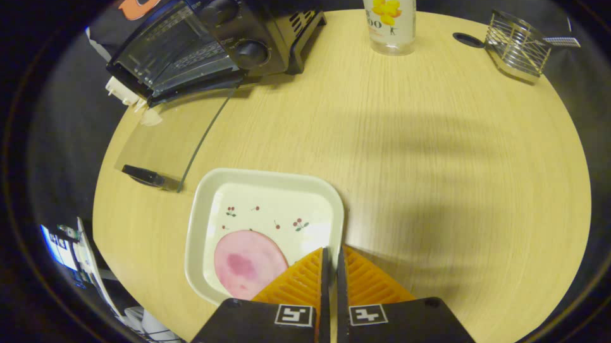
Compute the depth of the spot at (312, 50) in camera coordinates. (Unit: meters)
0.248 meters.
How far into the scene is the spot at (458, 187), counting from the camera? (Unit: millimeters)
125 millimeters.
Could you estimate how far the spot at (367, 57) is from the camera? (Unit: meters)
0.211 meters.
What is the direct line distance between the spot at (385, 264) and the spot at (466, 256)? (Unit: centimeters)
6.5 centimeters.
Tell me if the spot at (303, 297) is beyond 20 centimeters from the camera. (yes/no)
No.
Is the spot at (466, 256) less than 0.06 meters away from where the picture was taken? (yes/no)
No.
